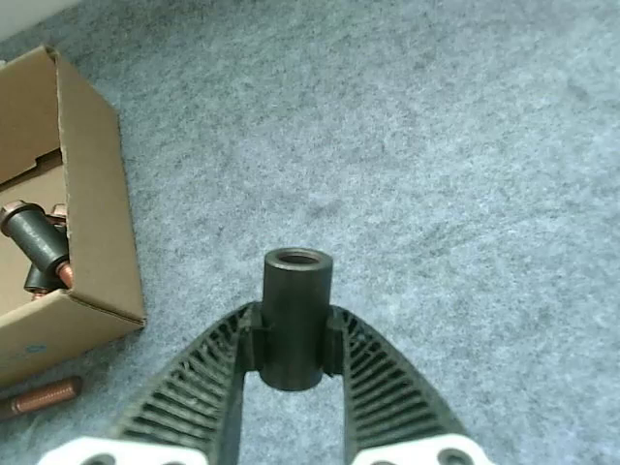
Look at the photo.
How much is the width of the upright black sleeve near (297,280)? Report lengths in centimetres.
The upright black sleeve near (297,280): about 1.7 centimetres.

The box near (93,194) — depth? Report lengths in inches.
Its depth is about 8.2 inches.

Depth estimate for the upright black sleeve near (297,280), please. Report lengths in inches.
The upright black sleeve near (297,280) sits about 4.3 inches away.

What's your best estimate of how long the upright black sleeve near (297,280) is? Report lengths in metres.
I make the upright black sleeve near (297,280) about 0.038 metres.

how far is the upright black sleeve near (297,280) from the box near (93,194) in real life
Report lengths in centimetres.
About 14.6 centimetres.

